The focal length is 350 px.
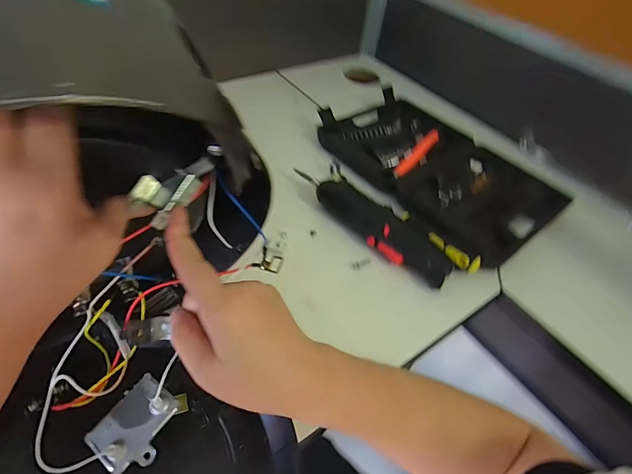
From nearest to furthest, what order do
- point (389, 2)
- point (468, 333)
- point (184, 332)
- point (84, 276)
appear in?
point (84, 276), point (184, 332), point (468, 333), point (389, 2)

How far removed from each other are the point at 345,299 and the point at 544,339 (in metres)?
0.229

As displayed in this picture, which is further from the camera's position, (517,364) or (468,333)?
(468,333)

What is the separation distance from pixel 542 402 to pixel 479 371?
0.084 meters

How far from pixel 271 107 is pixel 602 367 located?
61.0 centimetres

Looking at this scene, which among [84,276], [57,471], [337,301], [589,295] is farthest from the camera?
[589,295]

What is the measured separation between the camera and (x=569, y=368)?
0.386 metres

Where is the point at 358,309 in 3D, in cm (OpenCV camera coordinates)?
(4.6, 7.8, 37.7)

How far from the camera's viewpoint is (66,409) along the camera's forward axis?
0.270 m

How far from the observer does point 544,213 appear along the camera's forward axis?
500 millimetres

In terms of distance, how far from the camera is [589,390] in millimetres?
379

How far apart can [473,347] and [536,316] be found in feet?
0.521

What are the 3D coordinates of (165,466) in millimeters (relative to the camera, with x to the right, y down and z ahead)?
(-112, 171, 263)

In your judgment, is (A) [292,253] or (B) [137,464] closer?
(B) [137,464]

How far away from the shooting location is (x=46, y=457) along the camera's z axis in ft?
0.821

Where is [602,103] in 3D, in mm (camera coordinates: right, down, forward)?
(422, -197, 520)

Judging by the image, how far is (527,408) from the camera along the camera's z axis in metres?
0.490

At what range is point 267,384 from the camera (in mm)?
212

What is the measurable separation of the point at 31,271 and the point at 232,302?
95 mm

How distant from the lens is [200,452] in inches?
10.70

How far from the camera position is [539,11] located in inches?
23.66

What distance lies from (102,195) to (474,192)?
0.470m

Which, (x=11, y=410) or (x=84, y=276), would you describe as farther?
(x=11, y=410)
